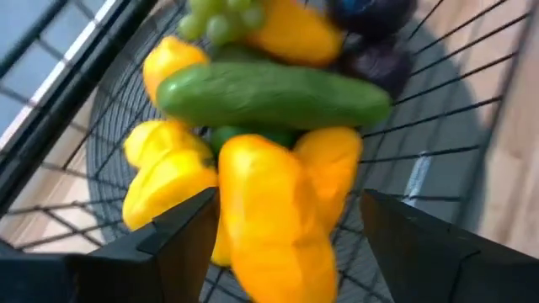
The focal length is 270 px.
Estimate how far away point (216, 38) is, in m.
0.20
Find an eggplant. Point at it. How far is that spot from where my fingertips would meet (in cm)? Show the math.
Where the fingertips would meet: pixel (296, 201), depth: about 11.0 cm
Eggplant: pixel (373, 18), depth: about 18.1 cm
Forward = object depth - fingertip depth = 18.1 - 11.0 = 7.1 cm
Right of the fingertips: about 5.8 cm
Down from the fingertips: about -11.0 cm
Distance = sqrt(forward^2 + right^2 + down^2) = sqrt(7.1^2 + 5.8^2 + (-11.0)^2) = 14.3 cm
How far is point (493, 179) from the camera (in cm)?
25.7
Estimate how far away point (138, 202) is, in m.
0.16
